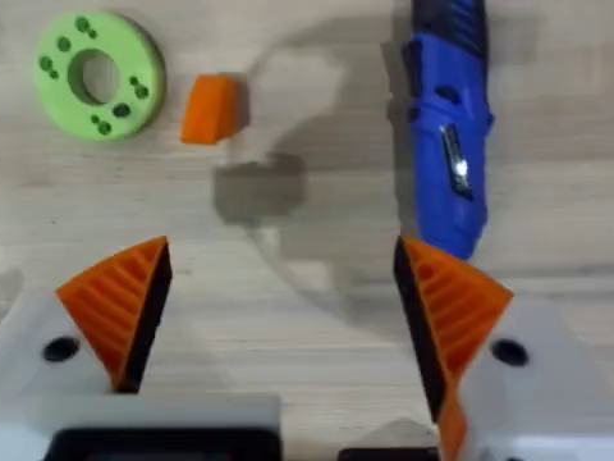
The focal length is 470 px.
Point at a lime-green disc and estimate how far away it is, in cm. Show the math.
Pixel: (81, 33)
Opposite edges: (33, 76), (163, 76)
Apparent size = 163 - 33 = 130 px
Real size ≈ 9.0 cm
Depth = focal length × real size / apparent size = 470 × 9.0 / 130 = 32.5 cm
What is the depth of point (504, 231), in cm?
35.6
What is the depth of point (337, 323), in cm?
38.5
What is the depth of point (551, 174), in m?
0.34
